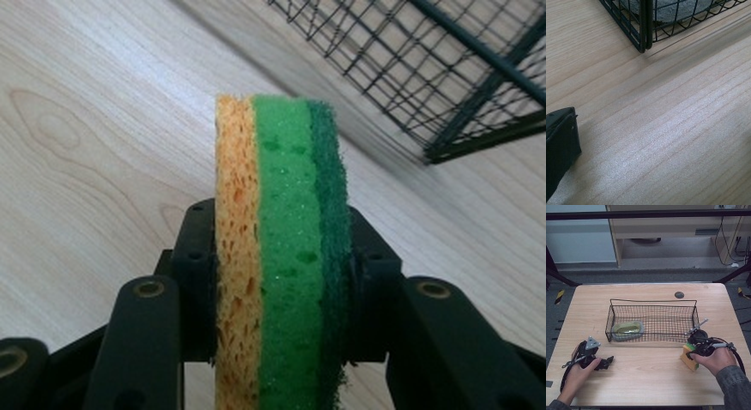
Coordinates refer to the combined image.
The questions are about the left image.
Comparing the layered sponge at (286, 257) with the surface at (31, 325), the object at greater depth is the surface at (31, 325).
Comparing the surface at (384, 76) with the surface at (263, 291), the object at greater depth is the surface at (384, 76).
Looking through the camera, the surface at (17, 58) is about 18 cm away.
The surface at (198, 55) sits 18 cm from the camera.
From the viewpoint of this photo, the surface at (500, 188) is 19 cm away.
